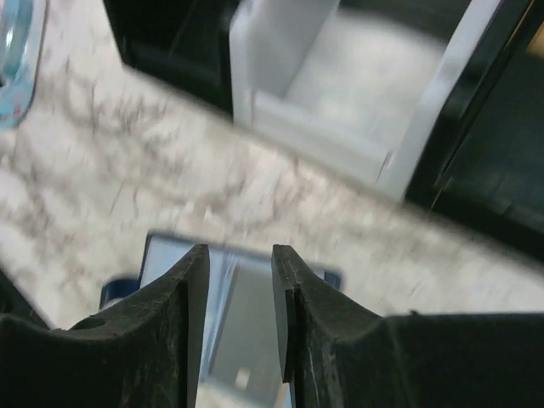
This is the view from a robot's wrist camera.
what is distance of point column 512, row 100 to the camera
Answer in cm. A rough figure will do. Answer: ~22cm.
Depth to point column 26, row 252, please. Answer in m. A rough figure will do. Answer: ~0.36m.
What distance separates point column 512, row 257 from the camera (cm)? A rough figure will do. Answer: ~21cm.
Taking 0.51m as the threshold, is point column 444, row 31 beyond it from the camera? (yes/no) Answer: No.
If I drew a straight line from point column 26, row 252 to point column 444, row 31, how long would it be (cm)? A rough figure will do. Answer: ~41cm.
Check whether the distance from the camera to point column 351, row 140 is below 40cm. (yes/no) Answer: Yes.
